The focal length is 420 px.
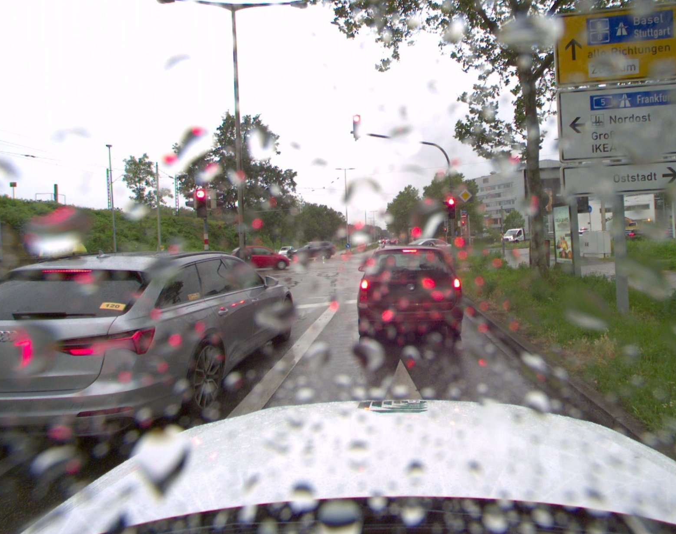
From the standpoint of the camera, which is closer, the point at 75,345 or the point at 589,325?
the point at 75,345

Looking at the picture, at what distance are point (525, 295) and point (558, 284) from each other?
1466 millimetres

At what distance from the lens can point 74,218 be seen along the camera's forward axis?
132 feet

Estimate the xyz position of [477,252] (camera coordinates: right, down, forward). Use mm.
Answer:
(8499, -846, 24505)

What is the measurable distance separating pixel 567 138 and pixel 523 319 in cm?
295

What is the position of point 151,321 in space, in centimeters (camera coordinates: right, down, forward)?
(-135, 39, 334)

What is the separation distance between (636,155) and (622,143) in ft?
0.96

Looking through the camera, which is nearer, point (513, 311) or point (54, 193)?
point (513, 311)

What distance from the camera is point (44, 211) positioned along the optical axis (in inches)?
1537

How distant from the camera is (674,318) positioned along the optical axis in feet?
18.8

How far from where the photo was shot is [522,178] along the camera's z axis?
22.1ft

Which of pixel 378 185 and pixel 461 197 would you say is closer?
pixel 378 185

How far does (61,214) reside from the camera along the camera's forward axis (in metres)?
43.1

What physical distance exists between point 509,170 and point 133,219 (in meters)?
54.5

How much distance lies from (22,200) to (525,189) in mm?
45368

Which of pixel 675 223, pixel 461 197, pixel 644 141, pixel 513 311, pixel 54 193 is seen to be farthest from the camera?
pixel 54 193

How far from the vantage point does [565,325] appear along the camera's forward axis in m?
5.98

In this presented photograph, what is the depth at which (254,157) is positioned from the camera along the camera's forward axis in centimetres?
6633

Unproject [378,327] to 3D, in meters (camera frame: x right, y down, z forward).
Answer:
(0.63, 0.86, 6.20)

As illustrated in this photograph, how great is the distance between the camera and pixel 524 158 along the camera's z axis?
6661 millimetres

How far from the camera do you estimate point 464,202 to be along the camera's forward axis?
1616 centimetres

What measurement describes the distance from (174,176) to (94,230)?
2663 centimetres

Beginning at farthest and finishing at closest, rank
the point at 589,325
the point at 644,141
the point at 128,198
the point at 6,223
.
the point at 128,198 > the point at 6,223 > the point at 644,141 > the point at 589,325
